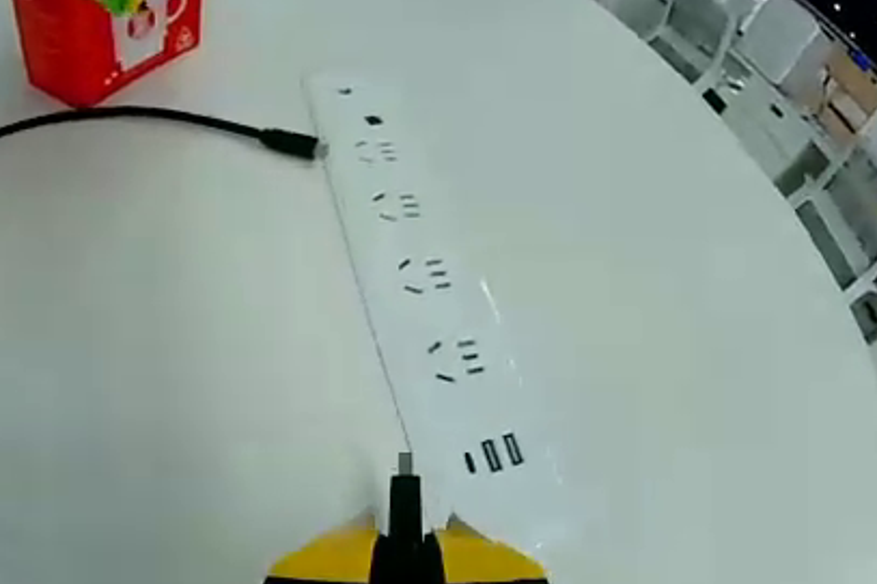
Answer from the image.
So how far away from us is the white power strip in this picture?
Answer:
16.3 centimeters
